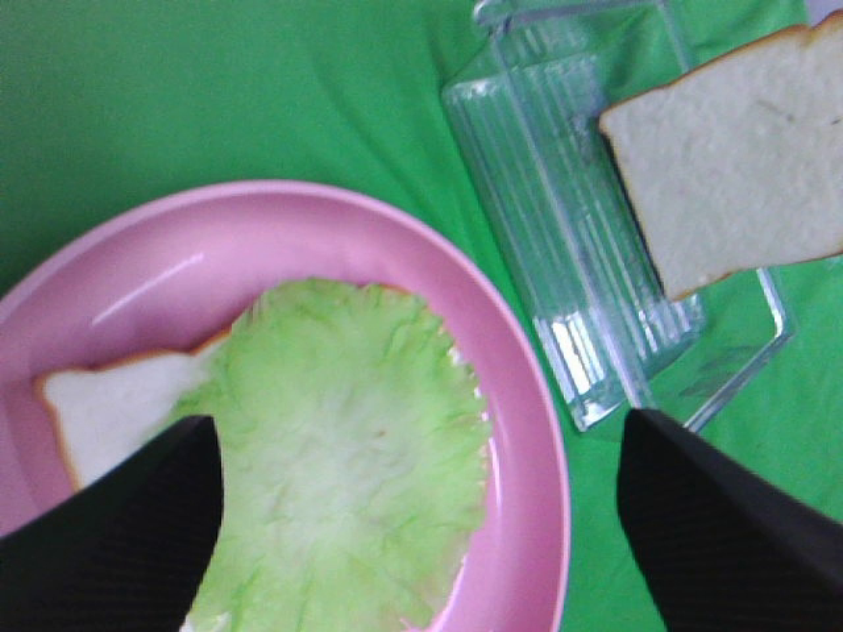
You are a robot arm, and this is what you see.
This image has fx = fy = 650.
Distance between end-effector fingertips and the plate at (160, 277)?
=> Around 11.3 cm
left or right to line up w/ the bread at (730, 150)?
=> Right
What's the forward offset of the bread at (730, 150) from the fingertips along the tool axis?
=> Around 21.1 cm
